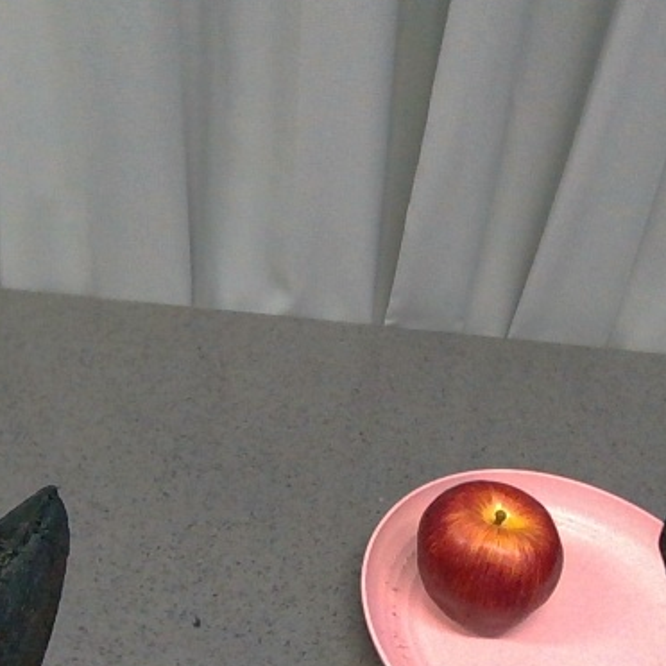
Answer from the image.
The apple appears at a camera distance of thirty-eight centimetres.
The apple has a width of eight centimetres.
